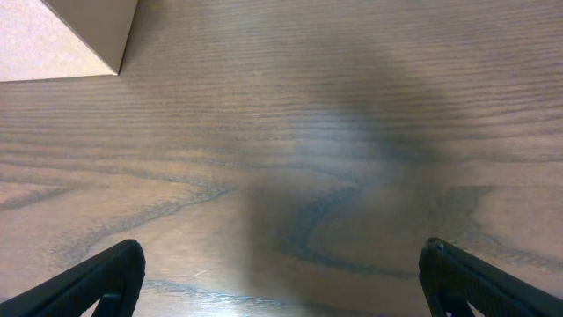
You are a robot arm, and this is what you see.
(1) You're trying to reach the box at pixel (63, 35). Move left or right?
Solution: left
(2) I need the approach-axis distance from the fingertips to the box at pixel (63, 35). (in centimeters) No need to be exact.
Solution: 13
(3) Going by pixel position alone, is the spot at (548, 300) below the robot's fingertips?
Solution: yes
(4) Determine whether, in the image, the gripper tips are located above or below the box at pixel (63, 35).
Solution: below
